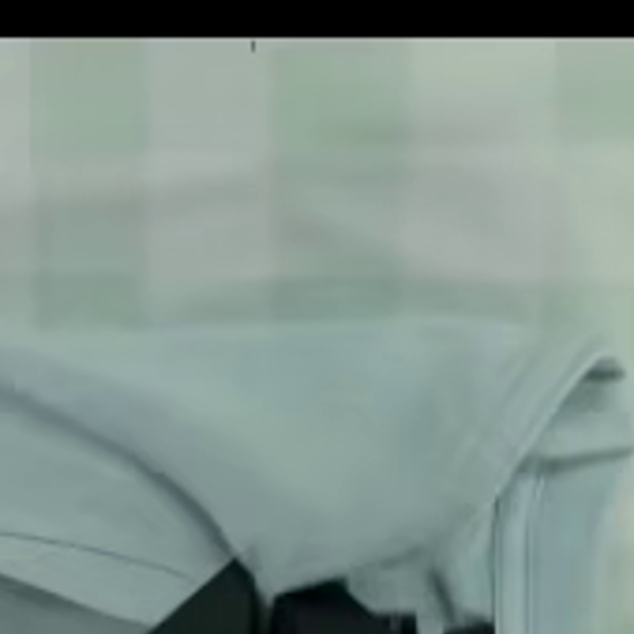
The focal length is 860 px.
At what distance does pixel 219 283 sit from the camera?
27.6 centimetres

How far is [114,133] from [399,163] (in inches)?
3.64

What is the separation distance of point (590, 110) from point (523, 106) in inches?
0.72

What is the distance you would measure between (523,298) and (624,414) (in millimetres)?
45

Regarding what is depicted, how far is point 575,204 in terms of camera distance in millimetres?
257

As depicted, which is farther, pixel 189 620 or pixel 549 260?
pixel 549 260

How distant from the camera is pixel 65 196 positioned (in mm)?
284

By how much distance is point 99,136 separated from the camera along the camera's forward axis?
0.283 metres

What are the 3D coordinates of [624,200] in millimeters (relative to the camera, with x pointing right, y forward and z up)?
(87, 255, 32)

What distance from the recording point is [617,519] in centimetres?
25.6

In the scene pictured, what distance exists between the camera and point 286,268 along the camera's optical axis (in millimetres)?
273

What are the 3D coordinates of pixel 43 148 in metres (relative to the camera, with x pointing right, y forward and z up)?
(-0.091, 0.286, 0.056)

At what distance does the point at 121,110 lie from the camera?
281 mm

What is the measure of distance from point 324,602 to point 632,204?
0.514 ft

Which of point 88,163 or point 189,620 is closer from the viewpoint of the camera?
point 189,620

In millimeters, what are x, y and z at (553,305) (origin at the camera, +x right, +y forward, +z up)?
(69, 260, 3)

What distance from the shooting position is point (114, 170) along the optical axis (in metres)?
0.282

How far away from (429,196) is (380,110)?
1.17 inches

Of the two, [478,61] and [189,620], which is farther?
[478,61]

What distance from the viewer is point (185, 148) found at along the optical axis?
27.7cm

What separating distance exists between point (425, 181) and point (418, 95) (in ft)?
0.082
